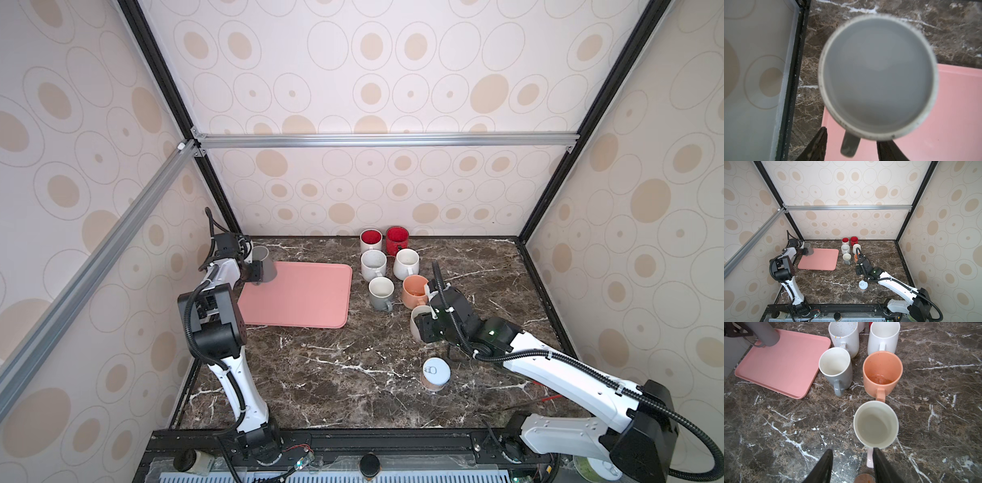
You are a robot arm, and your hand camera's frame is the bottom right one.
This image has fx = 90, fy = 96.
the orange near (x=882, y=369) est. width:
8.9 cm
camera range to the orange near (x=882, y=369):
26.3 cm
